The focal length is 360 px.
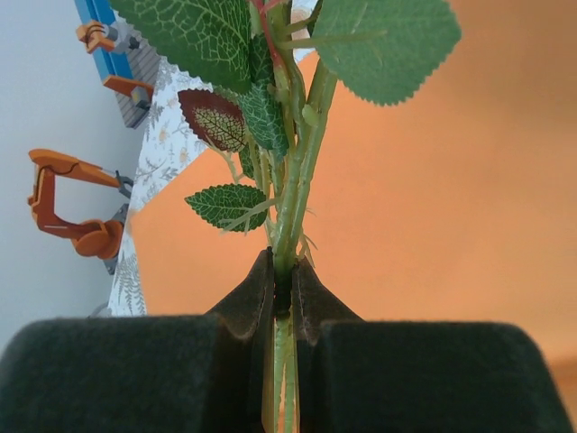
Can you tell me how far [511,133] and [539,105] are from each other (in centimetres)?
2.0

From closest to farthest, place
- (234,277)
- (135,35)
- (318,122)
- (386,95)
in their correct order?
1. (386,95)
2. (318,122)
3. (234,277)
4. (135,35)

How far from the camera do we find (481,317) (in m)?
0.212

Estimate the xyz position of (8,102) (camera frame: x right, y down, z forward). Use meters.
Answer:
(-0.342, -0.137, 0.427)

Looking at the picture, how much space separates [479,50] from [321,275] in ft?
0.625

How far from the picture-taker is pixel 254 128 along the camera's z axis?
0.366ft

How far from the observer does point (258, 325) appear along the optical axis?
0.074 meters

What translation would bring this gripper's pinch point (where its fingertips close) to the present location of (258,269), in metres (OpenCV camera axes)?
(-0.009, -0.001, -0.028)

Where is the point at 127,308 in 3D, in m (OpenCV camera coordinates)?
(-0.224, 0.128, 0.486)

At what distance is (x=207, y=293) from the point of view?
378 millimetres

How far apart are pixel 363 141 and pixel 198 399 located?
0.843ft

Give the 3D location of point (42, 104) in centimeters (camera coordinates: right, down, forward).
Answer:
(-31.8, -14.2, 45.1)

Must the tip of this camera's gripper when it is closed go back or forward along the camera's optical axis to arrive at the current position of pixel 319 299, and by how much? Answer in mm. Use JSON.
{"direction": "back", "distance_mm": 56}

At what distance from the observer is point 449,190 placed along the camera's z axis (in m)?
0.228

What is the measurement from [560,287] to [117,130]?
0.553m

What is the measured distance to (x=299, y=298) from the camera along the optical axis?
94 millimetres

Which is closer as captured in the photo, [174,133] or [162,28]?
[162,28]

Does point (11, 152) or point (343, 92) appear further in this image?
point (11, 152)

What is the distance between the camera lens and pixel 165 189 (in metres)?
0.441

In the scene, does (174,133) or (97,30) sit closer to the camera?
(174,133)

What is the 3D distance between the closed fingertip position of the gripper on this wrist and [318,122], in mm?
65

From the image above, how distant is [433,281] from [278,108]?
0.575 ft

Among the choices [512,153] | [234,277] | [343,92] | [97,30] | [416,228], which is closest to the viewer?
[512,153]

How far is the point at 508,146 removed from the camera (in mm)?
208

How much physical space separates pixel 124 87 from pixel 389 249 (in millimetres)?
462

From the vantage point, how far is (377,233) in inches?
10.14

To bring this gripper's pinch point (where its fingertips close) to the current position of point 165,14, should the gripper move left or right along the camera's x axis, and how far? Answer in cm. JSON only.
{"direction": "left", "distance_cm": 2.7}
